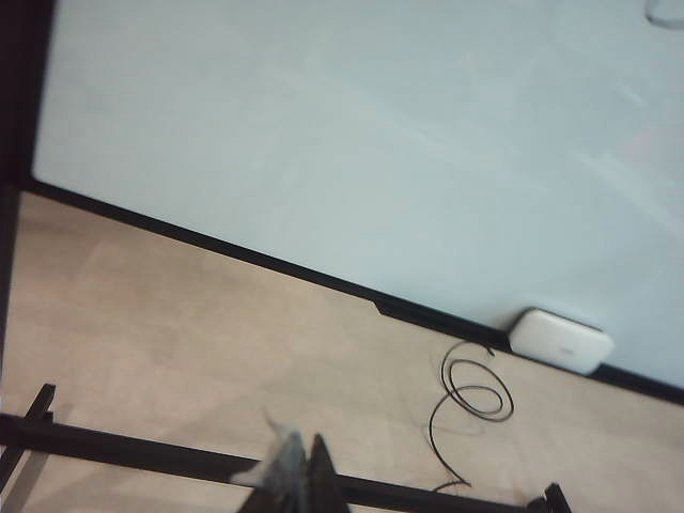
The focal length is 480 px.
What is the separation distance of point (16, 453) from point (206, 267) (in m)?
0.831

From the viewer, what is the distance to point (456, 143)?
47.7 centimetres

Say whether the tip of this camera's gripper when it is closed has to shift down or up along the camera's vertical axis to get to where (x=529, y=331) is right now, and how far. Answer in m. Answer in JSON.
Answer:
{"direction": "down", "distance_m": 0.051}

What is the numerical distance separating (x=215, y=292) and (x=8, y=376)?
591 mm

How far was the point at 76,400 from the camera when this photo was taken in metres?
1.048

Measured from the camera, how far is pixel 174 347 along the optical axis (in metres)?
1.269

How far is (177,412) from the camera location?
1.120 metres

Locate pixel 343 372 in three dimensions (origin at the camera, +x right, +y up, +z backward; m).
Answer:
(-0.023, -0.342, -1.446)

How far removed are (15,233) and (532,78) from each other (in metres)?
0.540

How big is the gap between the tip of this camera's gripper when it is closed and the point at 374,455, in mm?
1241

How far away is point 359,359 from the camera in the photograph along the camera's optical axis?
1.527 metres

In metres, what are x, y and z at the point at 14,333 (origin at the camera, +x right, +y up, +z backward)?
(-0.771, -0.175, -1.115)

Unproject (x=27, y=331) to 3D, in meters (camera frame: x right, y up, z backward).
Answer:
(-0.751, -0.172, -1.130)

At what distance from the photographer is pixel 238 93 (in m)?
0.438

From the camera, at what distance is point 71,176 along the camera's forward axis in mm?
470

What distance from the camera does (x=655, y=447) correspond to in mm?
1787

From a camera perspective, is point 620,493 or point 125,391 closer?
point 125,391

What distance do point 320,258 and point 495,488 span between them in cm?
107.9

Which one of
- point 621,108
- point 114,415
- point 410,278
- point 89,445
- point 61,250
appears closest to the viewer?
point 621,108

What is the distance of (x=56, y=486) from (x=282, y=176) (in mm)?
803

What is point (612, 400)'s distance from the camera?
1939mm

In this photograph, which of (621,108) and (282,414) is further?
(282,414)

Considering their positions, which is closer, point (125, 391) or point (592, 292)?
point (592, 292)

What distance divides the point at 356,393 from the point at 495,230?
3.186 ft

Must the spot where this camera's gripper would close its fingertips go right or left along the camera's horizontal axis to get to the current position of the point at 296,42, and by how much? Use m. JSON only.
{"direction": "left", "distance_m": 0.038}

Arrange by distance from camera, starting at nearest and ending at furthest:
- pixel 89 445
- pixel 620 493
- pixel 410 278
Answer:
pixel 410 278 < pixel 89 445 < pixel 620 493

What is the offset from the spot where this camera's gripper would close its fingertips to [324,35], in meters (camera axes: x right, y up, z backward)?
(-0.014, 0.228, -0.322)
